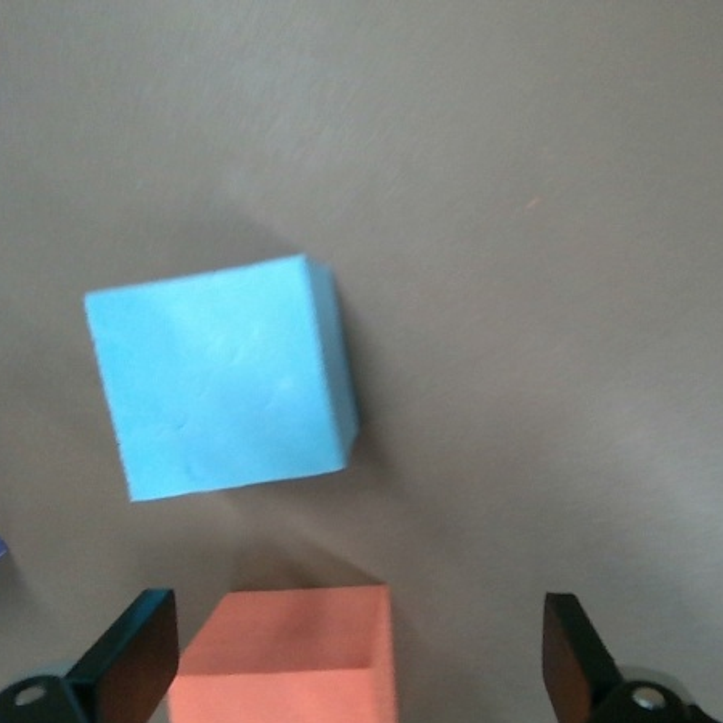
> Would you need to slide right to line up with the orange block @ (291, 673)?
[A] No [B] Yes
[A] No
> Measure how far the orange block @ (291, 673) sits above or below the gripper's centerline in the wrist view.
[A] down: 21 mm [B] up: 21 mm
[A] down: 21 mm
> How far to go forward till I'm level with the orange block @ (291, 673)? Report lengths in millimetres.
14 mm.
